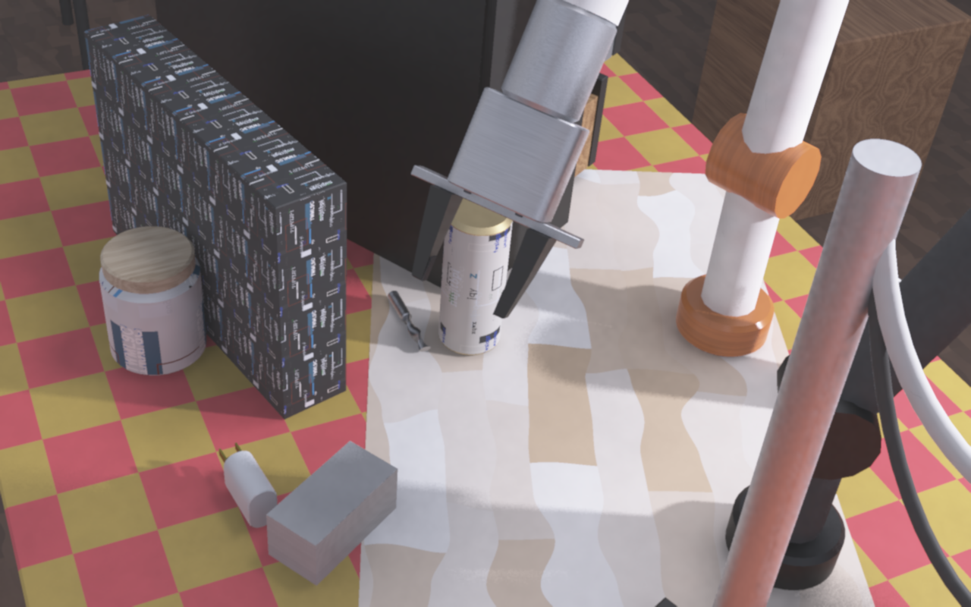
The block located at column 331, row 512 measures 0.059 m across.
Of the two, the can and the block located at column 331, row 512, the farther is the can.
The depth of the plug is 0.881 m.
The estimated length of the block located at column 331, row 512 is 0.100 m.
